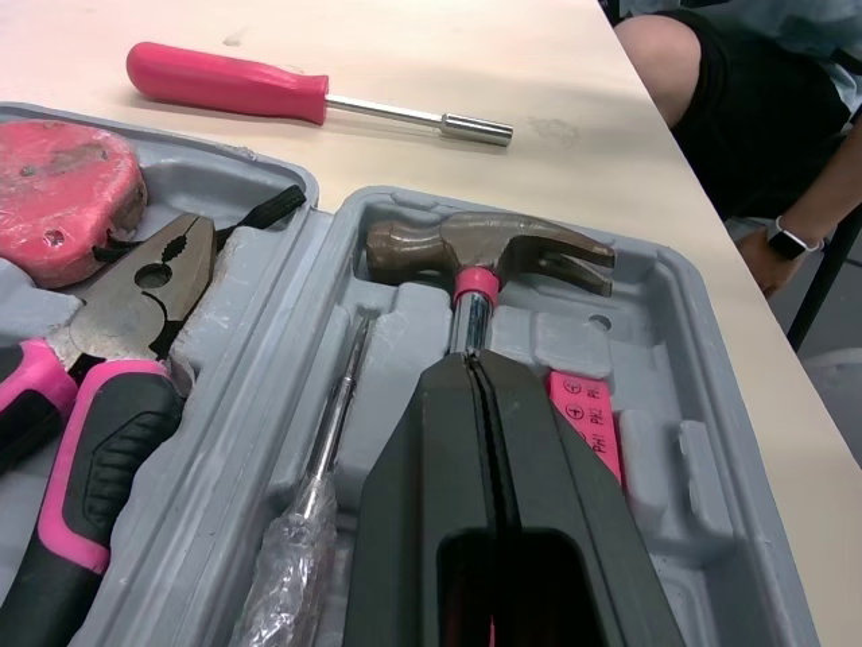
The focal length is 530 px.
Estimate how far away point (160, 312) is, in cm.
13.0
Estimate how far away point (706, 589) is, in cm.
11.7
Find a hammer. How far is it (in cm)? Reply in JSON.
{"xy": [485, 254], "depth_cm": 15.8}
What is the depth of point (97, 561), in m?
0.093
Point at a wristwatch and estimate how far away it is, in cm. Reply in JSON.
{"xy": [788, 240], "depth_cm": 82.8}
